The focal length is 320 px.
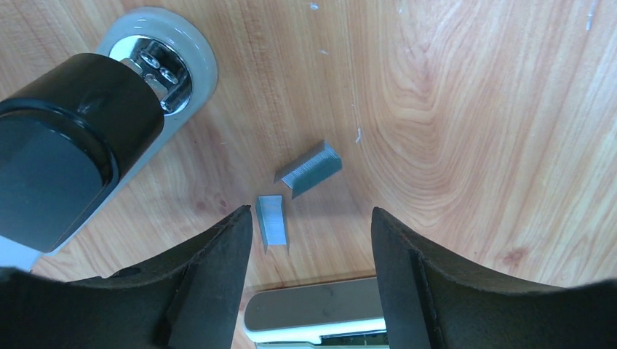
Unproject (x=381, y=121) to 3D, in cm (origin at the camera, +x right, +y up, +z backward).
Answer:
(2.8, 2.3, -12.9)

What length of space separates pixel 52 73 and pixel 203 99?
0.049 metres

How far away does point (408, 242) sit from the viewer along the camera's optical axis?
0.099m

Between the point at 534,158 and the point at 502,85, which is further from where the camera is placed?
the point at 534,158

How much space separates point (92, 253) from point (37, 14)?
129 millimetres

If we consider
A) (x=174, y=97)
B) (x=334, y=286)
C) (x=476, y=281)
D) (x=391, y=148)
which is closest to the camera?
(x=476, y=281)

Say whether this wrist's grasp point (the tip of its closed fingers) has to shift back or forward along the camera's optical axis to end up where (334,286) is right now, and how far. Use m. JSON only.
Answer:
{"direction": "forward", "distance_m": 0.042}

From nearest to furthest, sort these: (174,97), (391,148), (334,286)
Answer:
(174,97)
(391,148)
(334,286)

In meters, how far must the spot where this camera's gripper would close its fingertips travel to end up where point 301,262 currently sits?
0.048

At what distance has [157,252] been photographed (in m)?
0.180

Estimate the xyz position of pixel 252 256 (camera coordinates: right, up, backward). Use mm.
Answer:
(-35, -45, -181)

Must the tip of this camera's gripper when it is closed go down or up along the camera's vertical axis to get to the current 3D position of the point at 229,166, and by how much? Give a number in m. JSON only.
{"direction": "up", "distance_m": 0.022}

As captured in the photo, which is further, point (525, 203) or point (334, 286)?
point (334, 286)

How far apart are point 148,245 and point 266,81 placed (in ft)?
0.396

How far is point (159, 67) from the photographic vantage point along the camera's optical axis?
0.101m

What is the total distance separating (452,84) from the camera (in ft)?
0.390

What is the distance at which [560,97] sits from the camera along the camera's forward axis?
0.122 metres

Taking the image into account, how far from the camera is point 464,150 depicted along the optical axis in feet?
0.450

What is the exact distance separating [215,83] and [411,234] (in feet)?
0.294

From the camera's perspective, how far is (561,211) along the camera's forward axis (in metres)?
0.159

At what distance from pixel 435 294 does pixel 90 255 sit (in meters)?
0.194

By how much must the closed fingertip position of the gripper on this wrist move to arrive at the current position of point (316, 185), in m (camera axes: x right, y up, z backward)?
(0.003, 0.013, 0.000)

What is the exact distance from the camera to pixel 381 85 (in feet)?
0.391

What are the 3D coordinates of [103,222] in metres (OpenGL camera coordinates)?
(-0.112, -0.024, -0.165)

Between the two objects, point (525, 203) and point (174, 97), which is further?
point (525, 203)

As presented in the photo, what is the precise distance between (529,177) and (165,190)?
173mm

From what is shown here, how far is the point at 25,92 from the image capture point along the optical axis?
64mm
